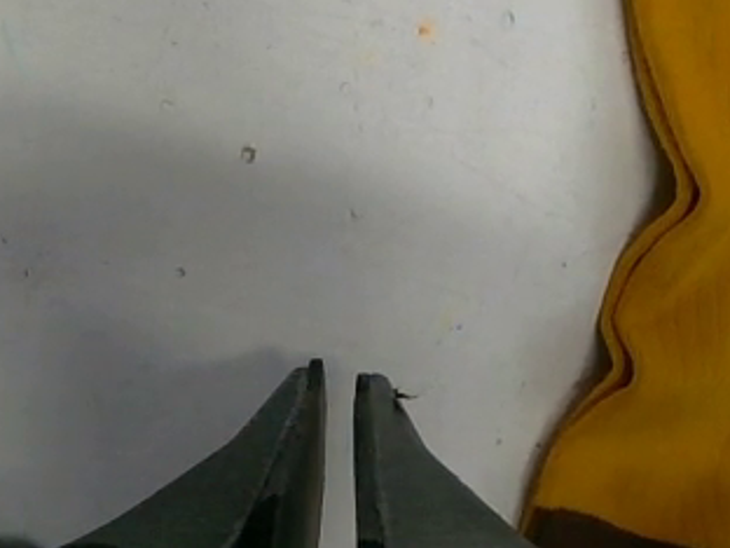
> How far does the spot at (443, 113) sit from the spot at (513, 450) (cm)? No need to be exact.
8 cm
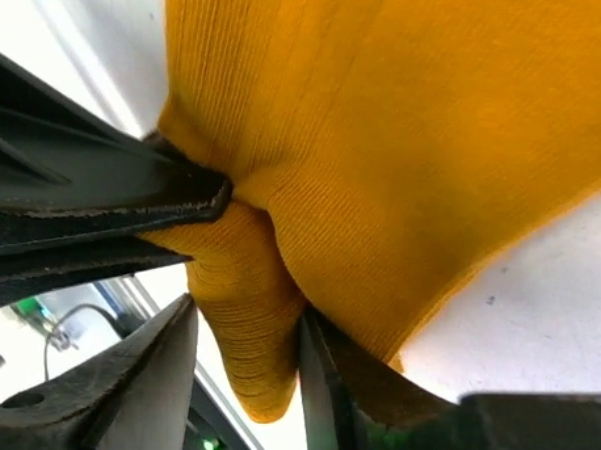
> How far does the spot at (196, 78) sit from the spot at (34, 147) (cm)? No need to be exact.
4 cm
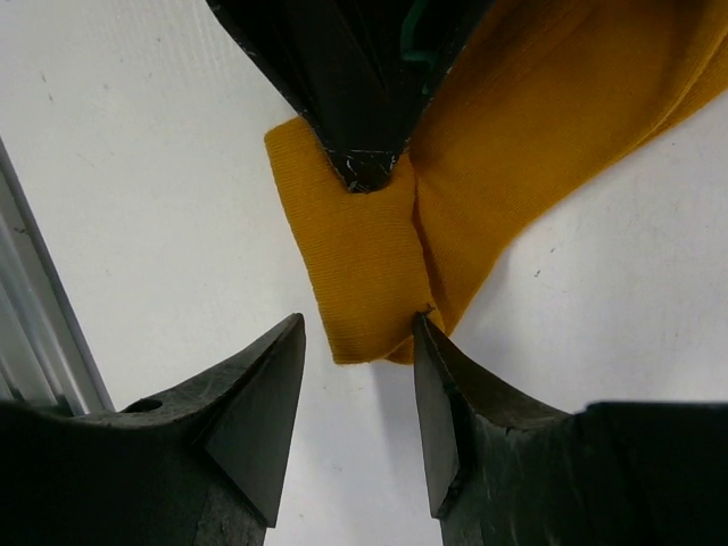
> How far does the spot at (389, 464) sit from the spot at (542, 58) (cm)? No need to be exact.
18 cm
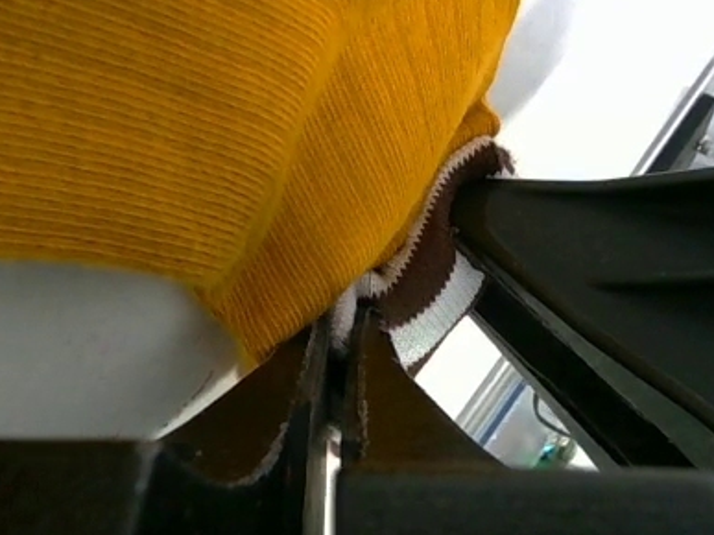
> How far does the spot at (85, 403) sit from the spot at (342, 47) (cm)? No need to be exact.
7 cm
